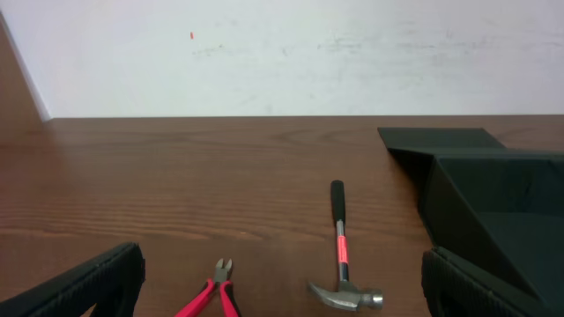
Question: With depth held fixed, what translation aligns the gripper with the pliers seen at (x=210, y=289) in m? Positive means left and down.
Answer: 0.066, 0.147

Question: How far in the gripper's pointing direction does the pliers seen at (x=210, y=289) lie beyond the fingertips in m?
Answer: 0.109

